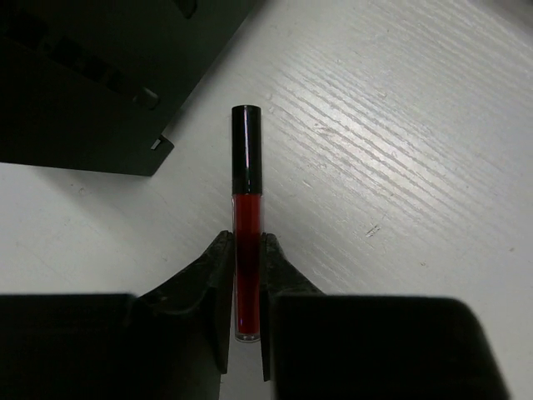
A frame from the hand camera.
Looking at the slim red-and-black tube, how wide is it?

0.5in.

What's the depth to the slim red-and-black tube?

5.7in.

Whats the length of the slim red-and-black tube

4.2in.

